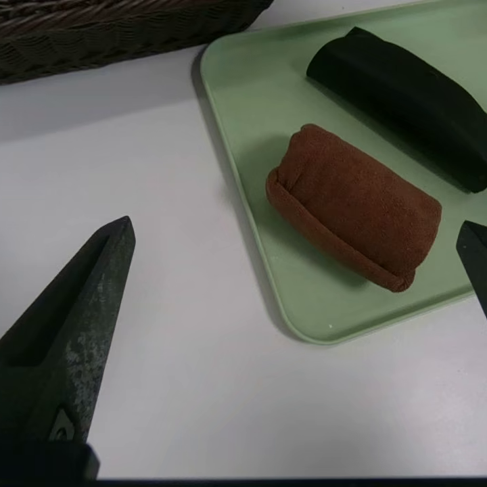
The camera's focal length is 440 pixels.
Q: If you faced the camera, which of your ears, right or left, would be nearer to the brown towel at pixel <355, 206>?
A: left
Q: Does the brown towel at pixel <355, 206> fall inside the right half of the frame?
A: yes
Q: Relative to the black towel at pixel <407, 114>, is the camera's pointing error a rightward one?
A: no
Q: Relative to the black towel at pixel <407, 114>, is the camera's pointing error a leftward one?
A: yes
